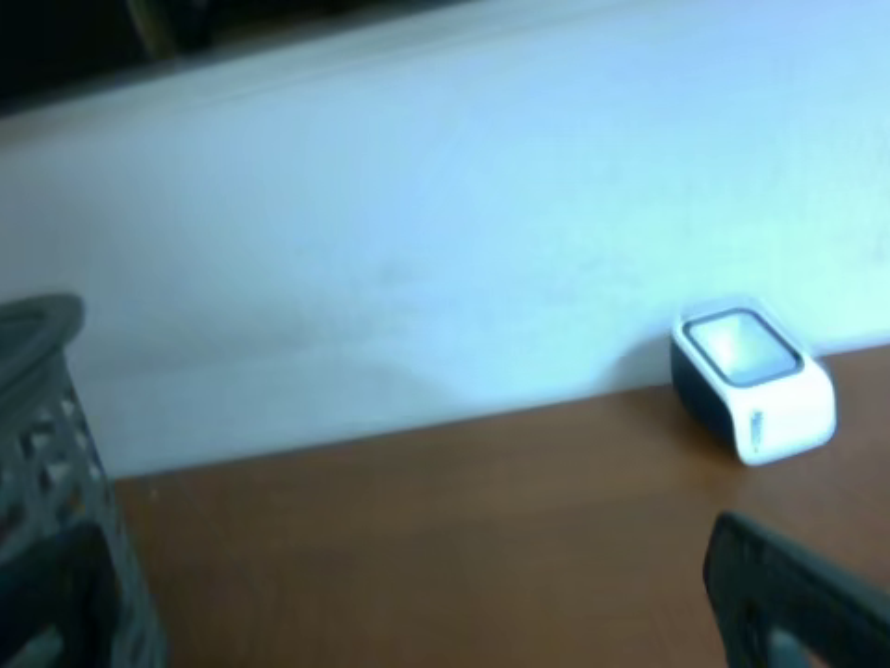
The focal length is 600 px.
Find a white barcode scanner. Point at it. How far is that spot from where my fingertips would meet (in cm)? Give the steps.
Where the fingertips would meet: at (408, 548), depth ≈ 9.5 cm
White barcode scanner: at (751, 381), depth ≈ 49.1 cm
Forward = object depth - fingertip depth = 49.1 - 9.5 = 39.6 cm
Right of the fingertips ≈ 27.8 cm
Down from the fingertips ≈ 0.4 cm
Straight-line distance = sqrt(forward^2 + right^2 + down^2) = sqrt(39.6^2 + 27.8^2 + 0.4^2) = 48.4 cm
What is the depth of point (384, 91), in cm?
51.1
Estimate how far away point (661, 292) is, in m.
0.59
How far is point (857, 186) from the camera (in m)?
0.54
